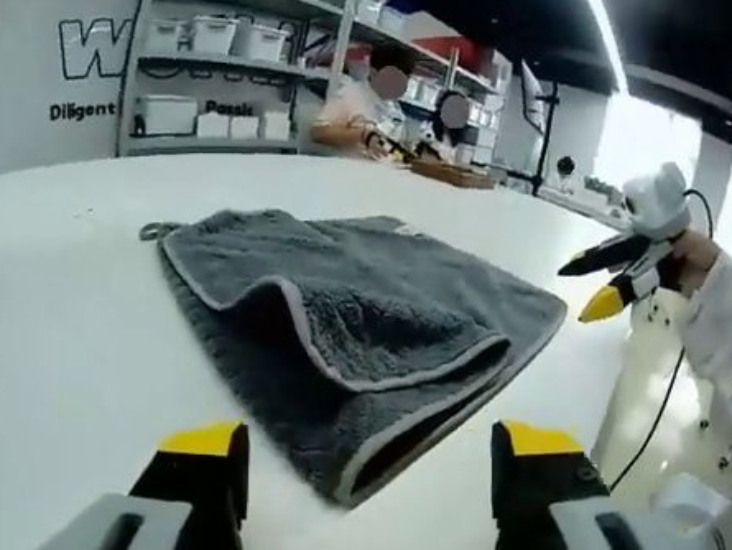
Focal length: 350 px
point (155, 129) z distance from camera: 2.067 m.
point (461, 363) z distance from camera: 0.218 m.
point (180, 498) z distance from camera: 0.062 m.
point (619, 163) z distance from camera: 3.983 m.
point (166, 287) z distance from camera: 0.265 m.
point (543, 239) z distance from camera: 0.754 m.
